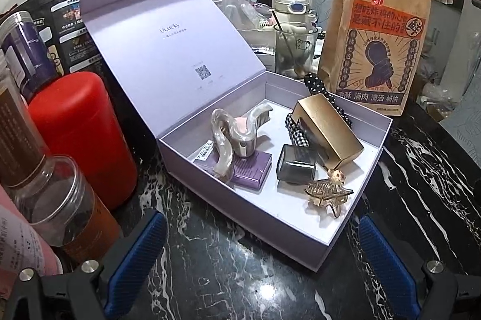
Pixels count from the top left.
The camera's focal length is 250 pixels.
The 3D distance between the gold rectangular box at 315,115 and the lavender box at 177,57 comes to 20.3 centimeters.
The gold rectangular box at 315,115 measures 5.1 centimeters across.
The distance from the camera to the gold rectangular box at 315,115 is 32.0 centimeters.
